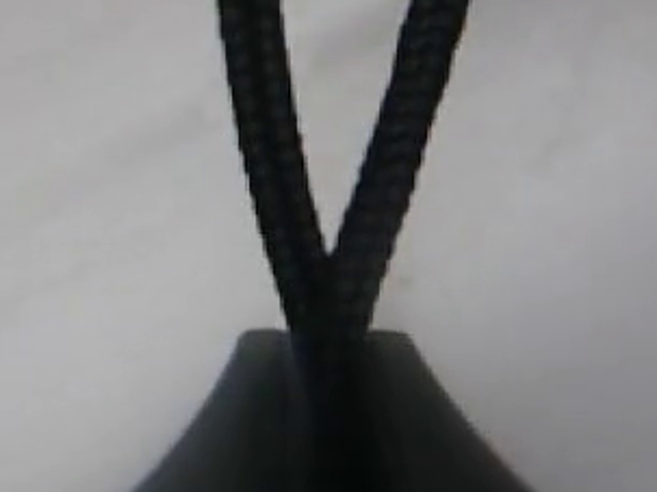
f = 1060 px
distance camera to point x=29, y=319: 185 mm.
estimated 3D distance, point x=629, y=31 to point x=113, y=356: 105 mm.
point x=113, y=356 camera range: 183 mm.
